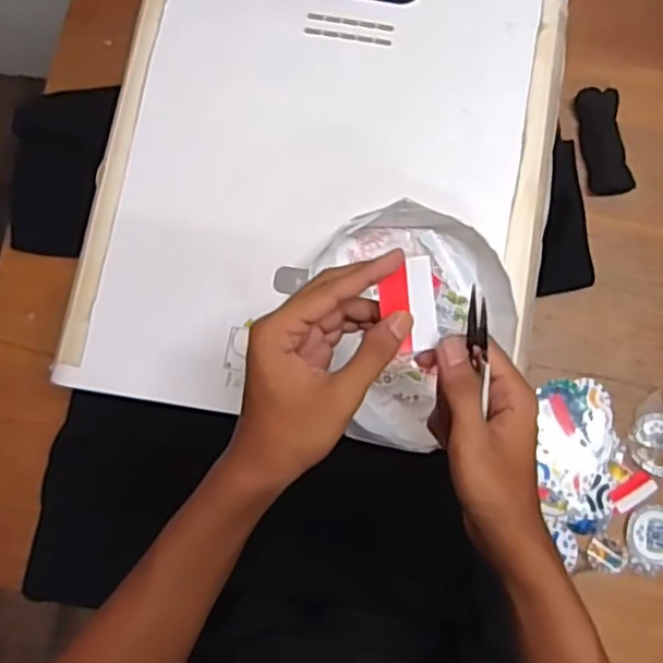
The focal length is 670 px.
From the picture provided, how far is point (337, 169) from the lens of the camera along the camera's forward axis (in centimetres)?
63.0

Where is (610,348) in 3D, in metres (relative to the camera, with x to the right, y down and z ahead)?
(0.314, 0.017, 0.739)

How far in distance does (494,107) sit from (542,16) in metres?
0.103

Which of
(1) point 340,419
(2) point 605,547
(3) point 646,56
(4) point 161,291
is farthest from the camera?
(3) point 646,56

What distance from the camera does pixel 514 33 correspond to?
607 mm

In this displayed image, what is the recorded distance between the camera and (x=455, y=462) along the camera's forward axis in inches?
15.89

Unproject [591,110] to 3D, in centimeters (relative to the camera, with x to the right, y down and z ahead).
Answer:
(30.6, -26.0, 75.6)

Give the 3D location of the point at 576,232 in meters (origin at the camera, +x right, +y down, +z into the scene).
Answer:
(0.279, -0.114, 0.741)

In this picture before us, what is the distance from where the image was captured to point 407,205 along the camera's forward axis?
542 mm

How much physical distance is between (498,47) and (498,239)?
18.5 centimetres

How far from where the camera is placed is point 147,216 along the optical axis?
613 millimetres

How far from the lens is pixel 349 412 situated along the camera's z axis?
1.293ft

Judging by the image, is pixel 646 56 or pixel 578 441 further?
pixel 646 56

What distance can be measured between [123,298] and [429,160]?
0.303m

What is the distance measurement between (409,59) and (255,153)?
0.557 ft

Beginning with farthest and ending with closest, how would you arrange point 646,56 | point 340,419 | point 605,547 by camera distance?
point 646,56, point 605,547, point 340,419

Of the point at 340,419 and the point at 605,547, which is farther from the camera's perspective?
the point at 605,547

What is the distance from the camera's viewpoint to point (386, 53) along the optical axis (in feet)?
2.020

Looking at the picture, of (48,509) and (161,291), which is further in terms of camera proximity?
(48,509)

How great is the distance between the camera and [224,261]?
628 millimetres

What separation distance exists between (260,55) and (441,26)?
173 mm

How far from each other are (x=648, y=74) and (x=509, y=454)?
1.935 ft

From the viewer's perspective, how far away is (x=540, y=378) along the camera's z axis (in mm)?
737
